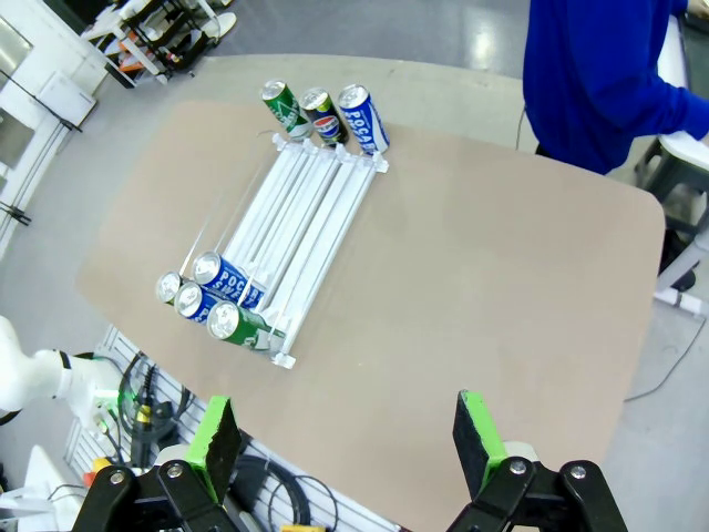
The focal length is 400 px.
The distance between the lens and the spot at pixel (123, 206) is nine hundred fifteen millimetres.
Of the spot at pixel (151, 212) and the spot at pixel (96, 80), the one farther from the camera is the spot at pixel (96, 80).
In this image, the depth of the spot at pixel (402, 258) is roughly six hundred ten millimetres.
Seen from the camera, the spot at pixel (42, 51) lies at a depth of two thousand five hundred twenty-three millimetres.
